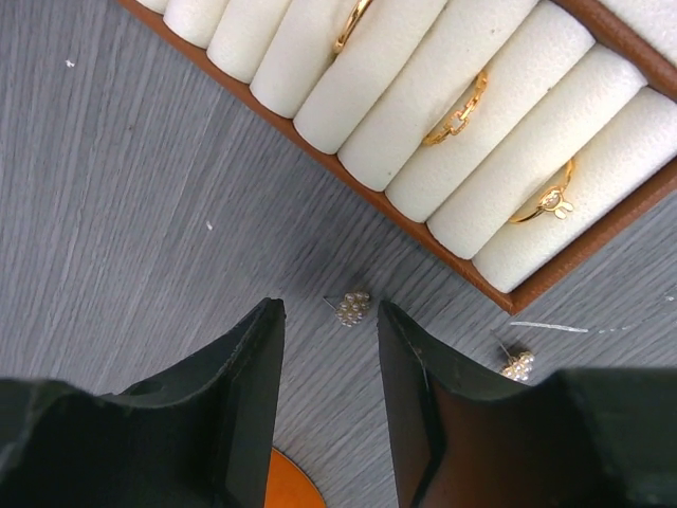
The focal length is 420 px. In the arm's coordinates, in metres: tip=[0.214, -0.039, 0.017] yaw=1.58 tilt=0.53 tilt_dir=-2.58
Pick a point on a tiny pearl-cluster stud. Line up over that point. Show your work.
Tiny pearl-cluster stud: pixel (351, 311)
Where the gripper would land: (336, 297)
Error right in the picture: about 0.006 m
Error up in the picture: about -0.005 m
Picture right, in the arm's axes = (cos(yaw), sin(yaw)) = (cos(1.58), sin(1.58)) = (-0.009, 1.000)
Picture up, in the arm's axes = (-sin(yaw), cos(yaw)) = (-1.000, -0.009)
Move = error right * picture right + error up * picture up = 0.006 * (-0.009, 1.000) + (-0.005) * (-1.000, -0.009) = (0.005, 0.006) m
New position = tip + move = (0.214, -0.039) + (0.005, 0.006) = (0.219, -0.033) m
Distance to move = sqrt(0.005^2 + 0.006^2) = 0.008 m
Lined up to begin with (within 0.02 m)? 0.008 < 0.02, so yes
